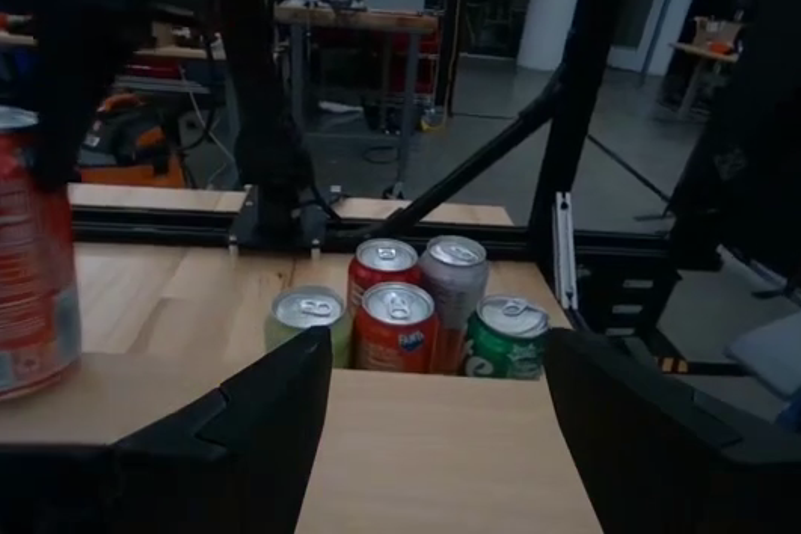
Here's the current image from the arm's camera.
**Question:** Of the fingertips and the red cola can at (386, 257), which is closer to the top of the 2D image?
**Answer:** the red cola can at (386, 257)

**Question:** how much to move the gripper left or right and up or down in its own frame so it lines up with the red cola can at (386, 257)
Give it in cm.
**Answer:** left 2.1, down 8.2

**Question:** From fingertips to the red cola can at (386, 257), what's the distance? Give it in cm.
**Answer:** 31.6

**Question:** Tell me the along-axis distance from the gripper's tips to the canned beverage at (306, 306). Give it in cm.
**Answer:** 22.9

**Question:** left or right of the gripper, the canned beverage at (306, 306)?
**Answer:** left

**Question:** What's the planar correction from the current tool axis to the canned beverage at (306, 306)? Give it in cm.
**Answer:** left 7.8, down 9.4

